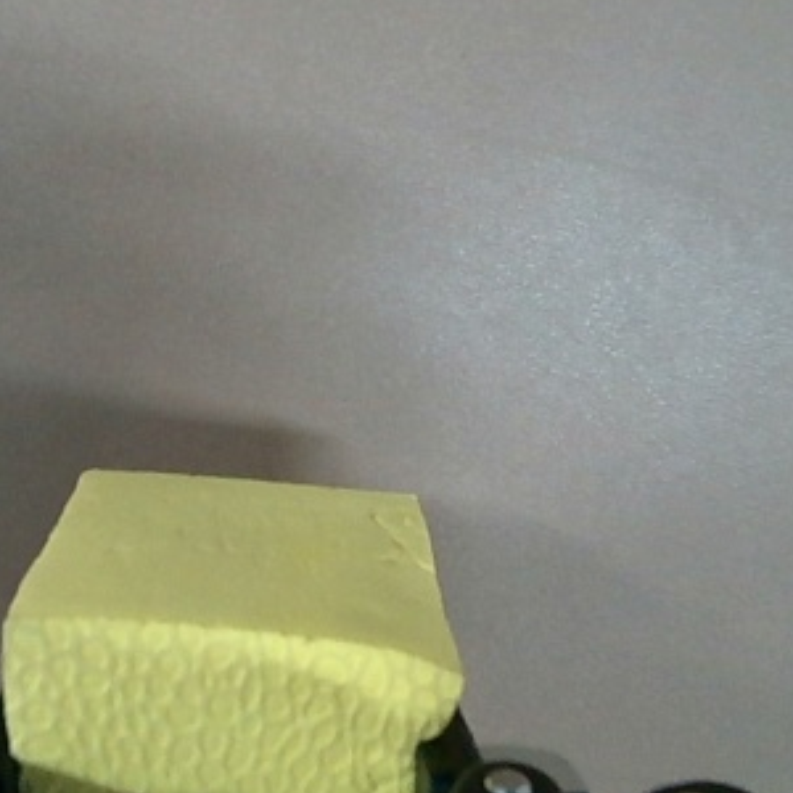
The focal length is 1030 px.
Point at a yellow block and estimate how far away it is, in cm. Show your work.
Pixel: (231, 656)
Endpoints: (6, 709), (453, 709)
Apparent span = 453 − 6 = 447 px
Real span ≈ 5.3 cm
Distance from the camera = focal length × real span / apparent span = 1030 × 5.3 / 447 = 12.2 cm
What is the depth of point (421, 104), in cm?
21.9
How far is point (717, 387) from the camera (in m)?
0.225
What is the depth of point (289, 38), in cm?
21.7
